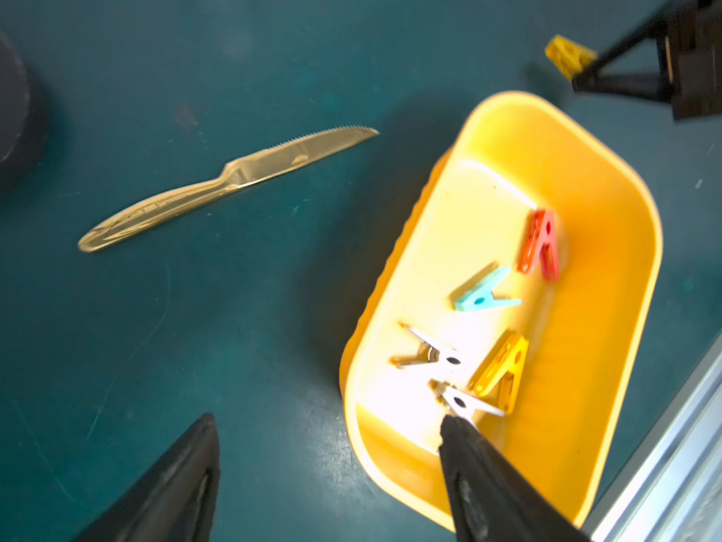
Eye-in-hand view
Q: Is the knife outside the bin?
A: Yes
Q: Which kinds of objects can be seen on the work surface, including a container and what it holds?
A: A knife, a bin and clothespins
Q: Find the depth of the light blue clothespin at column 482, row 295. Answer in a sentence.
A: The light blue clothespin at column 482, row 295 lies at roughly 24.3 centimeters from the camera.
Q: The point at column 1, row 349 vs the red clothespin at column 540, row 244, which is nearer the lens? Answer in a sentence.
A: The point at column 1, row 349 and the red clothespin at column 540, row 244 differ in depth, and the closer of them is the point at column 1, row 349.
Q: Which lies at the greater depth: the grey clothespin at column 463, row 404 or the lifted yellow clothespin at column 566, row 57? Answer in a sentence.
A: As for the grey clothespin at column 463, row 404 and the lifted yellow clothespin at column 566, row 57, the farther away is the lifted yellow clothespin.
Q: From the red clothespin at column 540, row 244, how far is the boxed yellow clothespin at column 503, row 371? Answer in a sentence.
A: The red clothespin at column 540, row 244 and the boxed yellow clothespin at column 503, row 371 are 10.2 centimeters apart.
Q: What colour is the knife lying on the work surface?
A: Gold
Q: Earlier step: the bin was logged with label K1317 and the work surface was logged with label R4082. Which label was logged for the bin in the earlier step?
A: K1317
